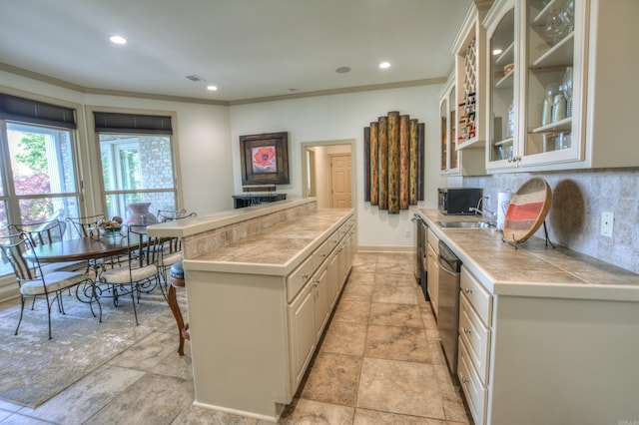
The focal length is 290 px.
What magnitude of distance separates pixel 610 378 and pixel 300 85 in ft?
15.9

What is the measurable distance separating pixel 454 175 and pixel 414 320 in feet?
6.27

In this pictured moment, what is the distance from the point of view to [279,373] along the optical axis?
158 cm

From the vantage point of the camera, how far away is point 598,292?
1131 mm

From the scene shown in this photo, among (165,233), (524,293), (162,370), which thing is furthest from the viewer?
(162,370)

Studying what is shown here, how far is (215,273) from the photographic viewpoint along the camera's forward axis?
5.26 feet

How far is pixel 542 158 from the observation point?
59.5 inches

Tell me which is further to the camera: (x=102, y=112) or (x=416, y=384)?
(x=102, y=112)

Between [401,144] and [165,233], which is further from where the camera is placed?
[401,144]

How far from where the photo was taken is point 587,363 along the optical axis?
1177 millimetres

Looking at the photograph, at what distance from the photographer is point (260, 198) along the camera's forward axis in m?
5.55

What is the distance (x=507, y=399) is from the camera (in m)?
1.26

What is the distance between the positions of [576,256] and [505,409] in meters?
0.89

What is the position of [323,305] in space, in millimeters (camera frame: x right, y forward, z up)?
(36, 2338, -756)

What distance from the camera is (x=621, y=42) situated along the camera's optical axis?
112 centimetres

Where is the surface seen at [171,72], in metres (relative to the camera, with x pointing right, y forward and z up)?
(-2.12, 4.13, 2.01)

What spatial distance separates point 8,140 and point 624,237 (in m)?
5.99

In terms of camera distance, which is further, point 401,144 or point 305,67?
point 401,144

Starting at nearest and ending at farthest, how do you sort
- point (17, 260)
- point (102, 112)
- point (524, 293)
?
point (524, 293) → point (17, 260) → point (102, 112)

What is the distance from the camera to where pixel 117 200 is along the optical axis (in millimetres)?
4945

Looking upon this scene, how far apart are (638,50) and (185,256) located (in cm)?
225

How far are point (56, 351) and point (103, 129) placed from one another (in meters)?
3.68

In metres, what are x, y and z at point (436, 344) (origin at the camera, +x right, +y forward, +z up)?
(0.94, 2.31, -1.06)
